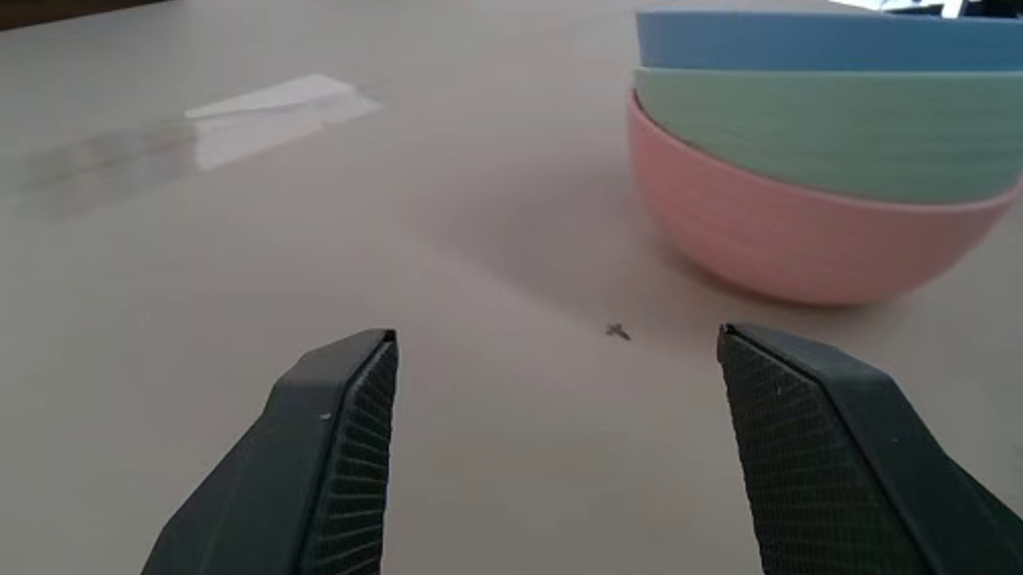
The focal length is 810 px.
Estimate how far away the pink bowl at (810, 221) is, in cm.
25.6
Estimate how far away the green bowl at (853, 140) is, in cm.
23.9
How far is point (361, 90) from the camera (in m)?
0.436
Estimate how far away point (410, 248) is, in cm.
29.5
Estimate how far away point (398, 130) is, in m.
0.390
